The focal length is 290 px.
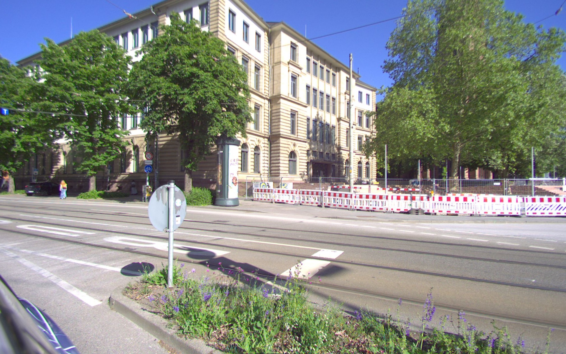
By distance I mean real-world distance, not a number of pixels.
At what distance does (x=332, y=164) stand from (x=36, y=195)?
35.9 m

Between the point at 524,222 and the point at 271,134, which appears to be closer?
the point at 524,222

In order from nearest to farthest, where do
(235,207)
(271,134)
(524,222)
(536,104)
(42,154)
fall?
(524,222)
(235,207)
(536,104)
(271,134)
(42,154)

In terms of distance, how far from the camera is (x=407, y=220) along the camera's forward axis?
41.1 feet

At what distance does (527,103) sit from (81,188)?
158 ft

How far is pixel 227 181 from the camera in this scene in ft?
63.3

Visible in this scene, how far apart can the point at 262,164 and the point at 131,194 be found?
567 inches

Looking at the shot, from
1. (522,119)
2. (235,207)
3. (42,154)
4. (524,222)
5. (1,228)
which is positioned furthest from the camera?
(42,154)

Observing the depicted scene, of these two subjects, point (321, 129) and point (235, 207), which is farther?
point (321, 129)

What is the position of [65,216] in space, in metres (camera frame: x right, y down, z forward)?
(-9.65, 1.79, 13.28)

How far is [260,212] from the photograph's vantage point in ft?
54.2

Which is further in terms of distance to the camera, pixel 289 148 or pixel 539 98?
pixel 289 148

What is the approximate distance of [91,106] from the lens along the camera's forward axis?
2342 cm

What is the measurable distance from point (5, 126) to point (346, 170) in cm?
4381

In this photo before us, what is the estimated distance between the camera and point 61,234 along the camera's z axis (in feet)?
28.2

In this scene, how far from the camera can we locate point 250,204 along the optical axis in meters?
21.7

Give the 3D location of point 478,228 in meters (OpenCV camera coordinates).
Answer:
(7.26, 1.87, 10.70)

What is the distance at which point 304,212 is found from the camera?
16638 mm

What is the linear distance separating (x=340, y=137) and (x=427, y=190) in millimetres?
14320

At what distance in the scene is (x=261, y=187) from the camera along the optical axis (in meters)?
27.5

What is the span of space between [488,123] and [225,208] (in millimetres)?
21638

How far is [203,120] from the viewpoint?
1869cm

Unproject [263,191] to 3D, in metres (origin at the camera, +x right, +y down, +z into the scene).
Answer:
(-1.21, 1.23, 23.30)
